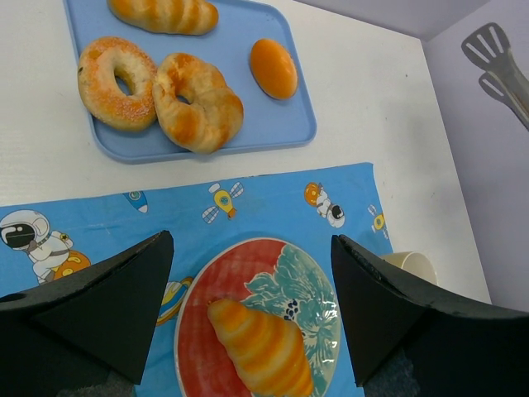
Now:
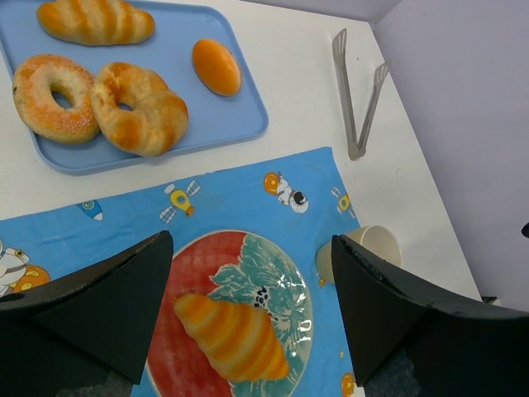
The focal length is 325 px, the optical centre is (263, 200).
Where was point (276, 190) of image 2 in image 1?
[316, 201]
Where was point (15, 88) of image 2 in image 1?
[81, 69]
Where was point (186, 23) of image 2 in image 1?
[246, 20]
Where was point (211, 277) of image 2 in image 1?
[245, 284]
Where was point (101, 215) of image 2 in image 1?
[146, 207]
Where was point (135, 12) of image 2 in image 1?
[202, 4]
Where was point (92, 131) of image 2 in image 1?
[149, 120]
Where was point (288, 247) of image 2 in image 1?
[321, 261]
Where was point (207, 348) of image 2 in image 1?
[238, 358]
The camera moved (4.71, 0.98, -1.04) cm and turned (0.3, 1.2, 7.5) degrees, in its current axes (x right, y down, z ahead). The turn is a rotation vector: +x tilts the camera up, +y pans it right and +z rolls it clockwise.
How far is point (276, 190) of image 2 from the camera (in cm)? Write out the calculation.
Same point in image 1: (316, 201)
Lens distortion: small
With the camera's turn undone = (316, 201) rotated by (-0.3, -1.2, -7.5) degrees = (309, 196)
Shift in x = 309 − 276 = 33 px
Pixels from centre = 309 − 263 = 46 px
Depth = (focal length × move right − pixels from centre × move ahead) ÷ shift = (325 × 4.71 − 46 × (-1.04)) ÷ 33 = (1530.75 − (-47.84)) ÷ 33 = 1578.59 ÷ 33 = 47.8 cm
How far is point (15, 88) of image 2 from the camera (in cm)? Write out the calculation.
Same point in image 1: (81, 69)
Lens distortion: small
With the camera's turn undone = (81, 69) rotated by (-0.3, -1.2, -7.5) degrees = (57, 95)
Shift in x = 57 − 15 = 42 px
Pixels from centre = 57 − 263 = -206 px
Depth = (focal length × move right − pixels from centre × move ahead) ÷ shift = (325 × 4.71 − (-206) × (-1.04)) ÷ 42 = (1530.75 − 214.24) ÷ 42 = 1316.51 ÷ 42 = 31.3 cm
